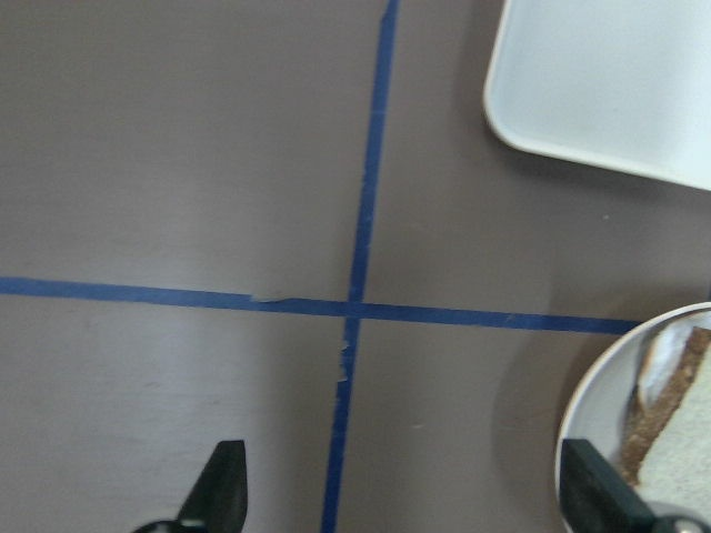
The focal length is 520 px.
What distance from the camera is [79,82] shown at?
321mm

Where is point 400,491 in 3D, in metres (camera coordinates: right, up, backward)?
(0.029, -0.152, -0.351)

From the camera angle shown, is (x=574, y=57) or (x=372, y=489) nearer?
(x=574, y=57)

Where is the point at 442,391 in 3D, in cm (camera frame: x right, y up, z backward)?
(5.6, -8.2, -34.4)

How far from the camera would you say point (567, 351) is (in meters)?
0.341

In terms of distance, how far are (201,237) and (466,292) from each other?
0.175 m

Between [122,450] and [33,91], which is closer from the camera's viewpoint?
[33,91]

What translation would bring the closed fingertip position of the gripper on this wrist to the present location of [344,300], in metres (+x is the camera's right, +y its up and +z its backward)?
(-0.021, 0.037, -0.176)

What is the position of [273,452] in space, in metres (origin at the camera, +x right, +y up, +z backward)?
(-0.057, -0.124, -0.347)

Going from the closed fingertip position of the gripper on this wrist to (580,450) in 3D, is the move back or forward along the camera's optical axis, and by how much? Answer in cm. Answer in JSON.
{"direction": "back", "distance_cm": 2.4}

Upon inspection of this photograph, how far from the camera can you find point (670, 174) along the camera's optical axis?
0.323 m

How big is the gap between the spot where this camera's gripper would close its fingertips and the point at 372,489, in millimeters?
212

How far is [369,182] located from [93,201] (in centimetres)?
17.6

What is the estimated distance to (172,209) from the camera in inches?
12.96

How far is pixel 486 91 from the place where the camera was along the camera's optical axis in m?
0.308

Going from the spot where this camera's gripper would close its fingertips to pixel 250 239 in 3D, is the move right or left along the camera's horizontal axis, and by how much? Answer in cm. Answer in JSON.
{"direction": "left", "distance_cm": 8.2}

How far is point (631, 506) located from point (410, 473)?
0.256 meters

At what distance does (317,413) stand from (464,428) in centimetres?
10.0

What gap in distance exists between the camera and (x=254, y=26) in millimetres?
318

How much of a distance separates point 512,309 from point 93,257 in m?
0.274

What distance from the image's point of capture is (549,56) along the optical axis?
318 mm

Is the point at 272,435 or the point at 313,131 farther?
the point at 272,435

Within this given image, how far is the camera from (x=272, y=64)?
12.61 inches

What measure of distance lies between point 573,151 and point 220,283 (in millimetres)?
239

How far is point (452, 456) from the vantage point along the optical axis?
1.144ft
